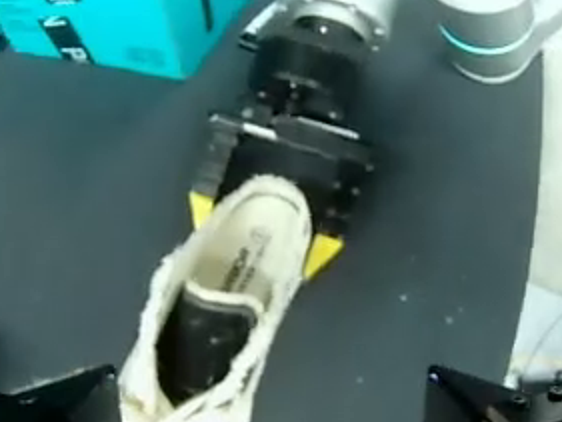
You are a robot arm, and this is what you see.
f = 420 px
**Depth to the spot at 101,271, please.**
Roughly 0.338 metres.

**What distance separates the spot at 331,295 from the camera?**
Roughly 0.327 metres.

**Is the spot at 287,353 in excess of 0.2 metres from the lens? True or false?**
True.

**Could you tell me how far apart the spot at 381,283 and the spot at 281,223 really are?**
Roughly 0.094 metres.

